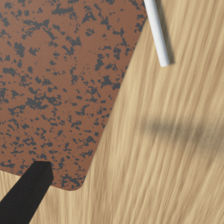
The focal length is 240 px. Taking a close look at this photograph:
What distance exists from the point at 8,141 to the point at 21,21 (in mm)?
74

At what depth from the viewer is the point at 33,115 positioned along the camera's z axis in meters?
0.147

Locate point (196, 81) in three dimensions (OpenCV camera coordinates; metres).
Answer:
(0.044, -0.016, 0.120)

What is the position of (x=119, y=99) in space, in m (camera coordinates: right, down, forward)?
(0.004, -0.007, 0.133)

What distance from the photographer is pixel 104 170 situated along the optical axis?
15.8cm

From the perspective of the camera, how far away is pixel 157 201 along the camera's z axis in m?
0.164

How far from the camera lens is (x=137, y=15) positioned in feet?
0.364

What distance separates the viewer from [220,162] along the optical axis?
0.141 metres

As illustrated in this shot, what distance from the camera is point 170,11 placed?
0.354ft

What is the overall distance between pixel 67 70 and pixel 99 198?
0.093 metres

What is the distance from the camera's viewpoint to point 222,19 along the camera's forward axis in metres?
0.105

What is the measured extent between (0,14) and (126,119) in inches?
3.14

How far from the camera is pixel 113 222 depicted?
18.1cm

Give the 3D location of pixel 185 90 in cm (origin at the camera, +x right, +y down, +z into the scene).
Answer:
(4.0, -1.2, 12.3)

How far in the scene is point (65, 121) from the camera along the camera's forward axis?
0.145 metres
